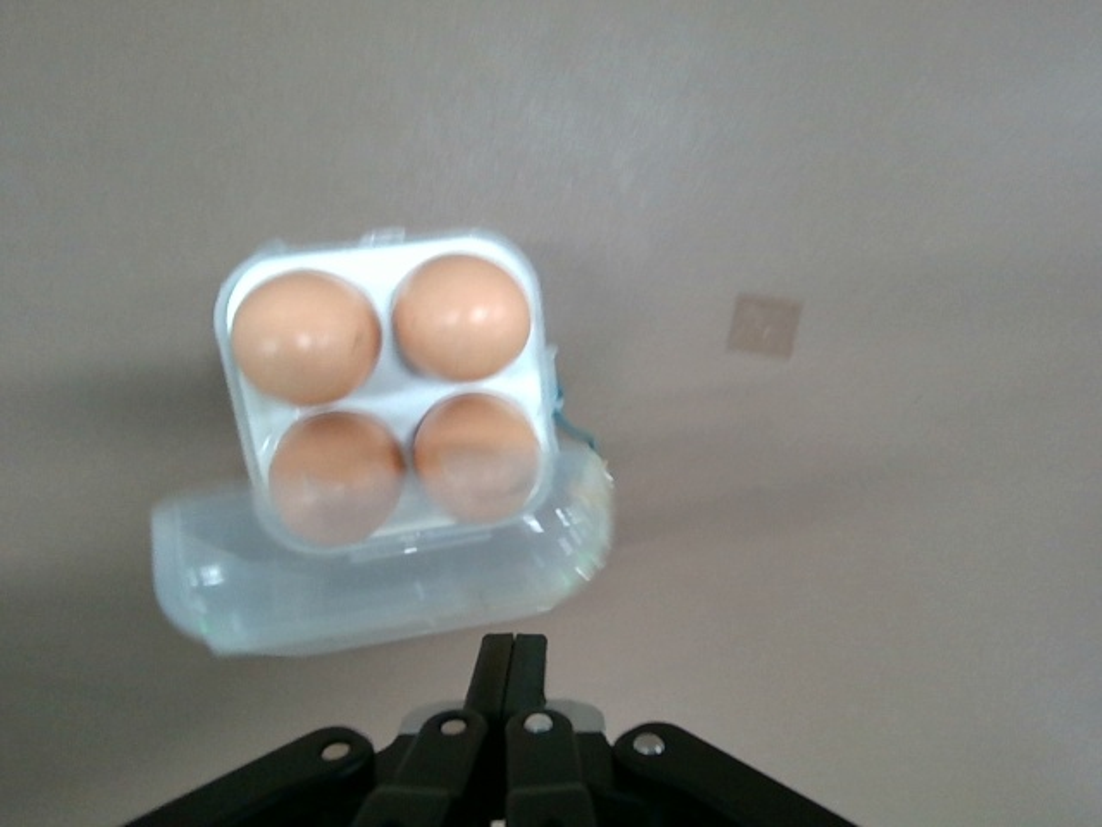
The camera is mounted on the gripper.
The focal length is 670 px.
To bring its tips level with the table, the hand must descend 11.3 cm.
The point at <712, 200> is 0.0 cm above the table.
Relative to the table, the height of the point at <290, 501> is 5.4 cm.
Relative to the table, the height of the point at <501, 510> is 5.6 cm.
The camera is 25.8 cm above the table.
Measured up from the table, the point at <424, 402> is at 3.8 cm.
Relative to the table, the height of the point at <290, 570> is 4.6 cm.
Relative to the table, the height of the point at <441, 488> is 5.6 cm.
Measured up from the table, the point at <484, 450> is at 5.6 cm.
